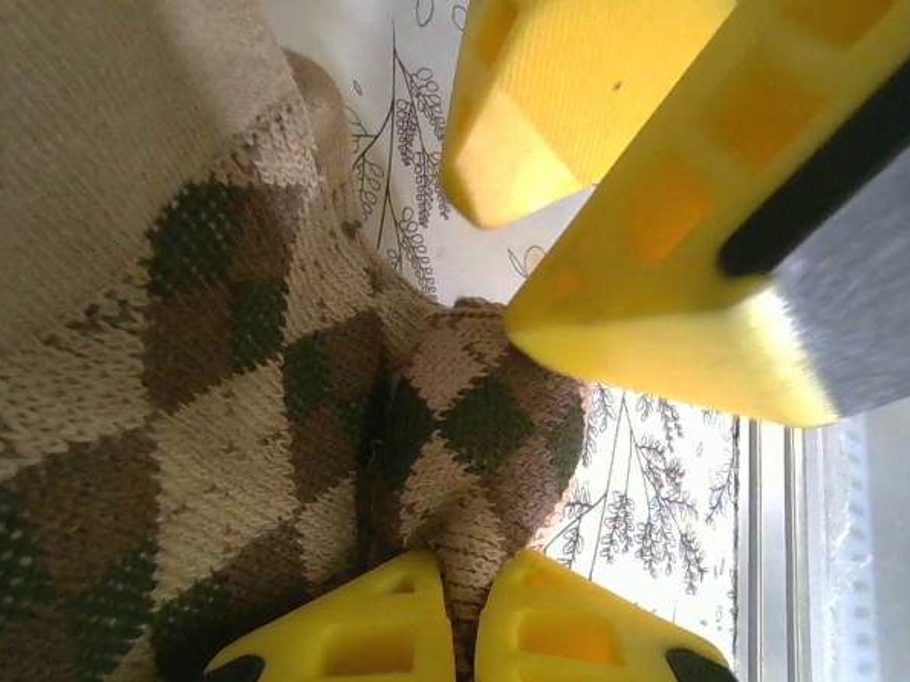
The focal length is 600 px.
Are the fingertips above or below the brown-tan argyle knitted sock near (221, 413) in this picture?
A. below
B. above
A
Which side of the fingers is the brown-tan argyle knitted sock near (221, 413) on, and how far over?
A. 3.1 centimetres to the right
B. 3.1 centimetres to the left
B
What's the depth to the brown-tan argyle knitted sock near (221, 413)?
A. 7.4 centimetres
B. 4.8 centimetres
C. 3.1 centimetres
A
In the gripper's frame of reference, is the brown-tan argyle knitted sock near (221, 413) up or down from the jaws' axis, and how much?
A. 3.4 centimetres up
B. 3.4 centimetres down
A
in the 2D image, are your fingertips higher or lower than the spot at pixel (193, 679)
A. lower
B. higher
B
